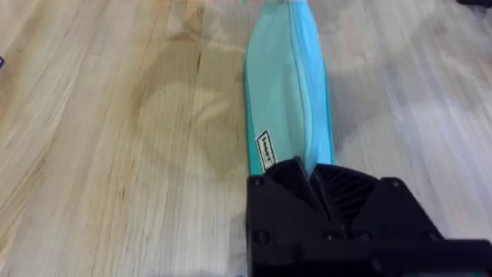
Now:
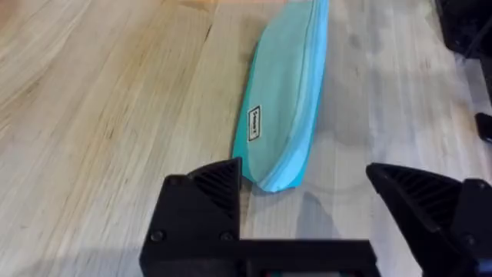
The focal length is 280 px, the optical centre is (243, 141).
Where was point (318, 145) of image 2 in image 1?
[342, 148]
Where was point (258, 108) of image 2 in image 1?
[266, 133]
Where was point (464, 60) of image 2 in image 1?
[485, 11]
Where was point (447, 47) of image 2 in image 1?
[459, 1]
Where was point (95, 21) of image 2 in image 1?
[87, 83]
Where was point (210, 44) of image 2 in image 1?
[203, 73]
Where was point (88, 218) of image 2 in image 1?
out of view
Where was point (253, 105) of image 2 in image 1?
[259, 130]
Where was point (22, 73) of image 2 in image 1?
[28, 153]
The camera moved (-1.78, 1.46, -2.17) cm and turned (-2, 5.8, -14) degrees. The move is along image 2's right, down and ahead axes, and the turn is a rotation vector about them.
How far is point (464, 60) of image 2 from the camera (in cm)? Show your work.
Match in image 1: (485, 11)
Lens distortion: small
Without the rotation = (485, 11) rotated by (2, -5.8, 14) degrees = (465, 65)
Disparity in y = 65 - 60 = 5 px, too small to triangulate
Depth by eye ≈ 47.2 cm
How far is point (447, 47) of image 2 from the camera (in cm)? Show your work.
Match in image 1: (459, 1)
Lens distortion: small
Without the rotation = (459, 1) rotated by (2, -5.8, 14) degrees = (446, 50)
Disparity in y = 50 - 47 = 3 px, too small to triangulate
Depth by eye ≈ 47.4 cm
